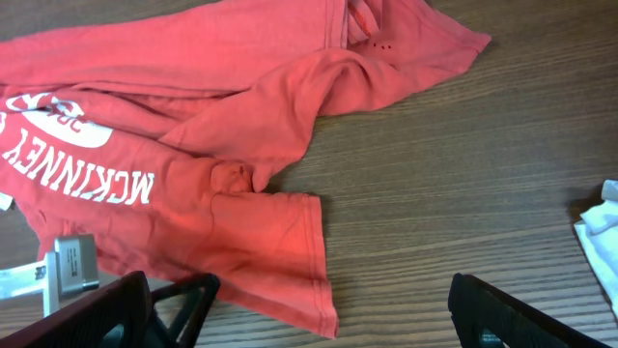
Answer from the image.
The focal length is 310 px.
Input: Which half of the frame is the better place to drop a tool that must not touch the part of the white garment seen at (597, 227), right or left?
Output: left
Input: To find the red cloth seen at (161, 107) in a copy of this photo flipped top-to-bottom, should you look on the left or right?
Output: left
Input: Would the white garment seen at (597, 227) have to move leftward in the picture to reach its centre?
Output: yes
